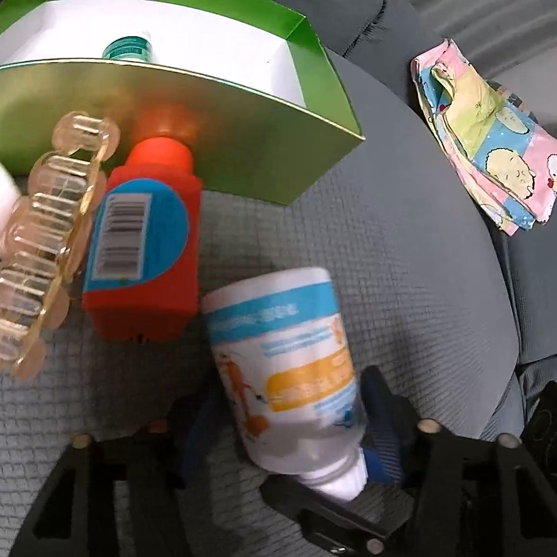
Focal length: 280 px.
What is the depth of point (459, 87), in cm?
46.2
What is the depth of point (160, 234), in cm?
7.8
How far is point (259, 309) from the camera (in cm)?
8.3
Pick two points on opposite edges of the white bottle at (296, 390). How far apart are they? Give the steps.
True span ≈ 4.6 cm
Endpoints: (231, 406), (356, 376)
Apparent span = √((356 − 231)² + (406 − 376)²) = 129 px
